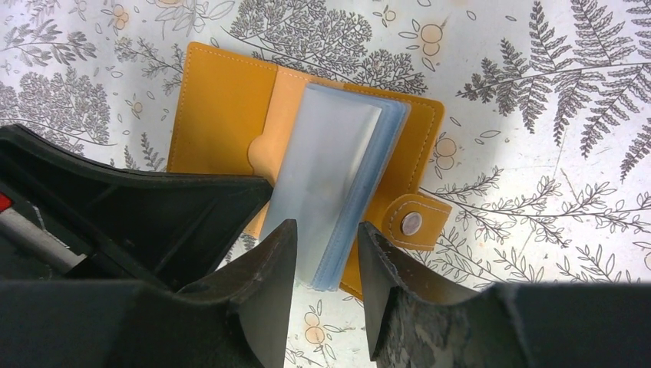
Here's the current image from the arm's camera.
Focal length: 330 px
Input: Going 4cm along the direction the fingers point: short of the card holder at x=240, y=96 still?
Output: Yep.
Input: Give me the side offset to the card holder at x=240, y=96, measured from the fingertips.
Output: Left 5.1cm.
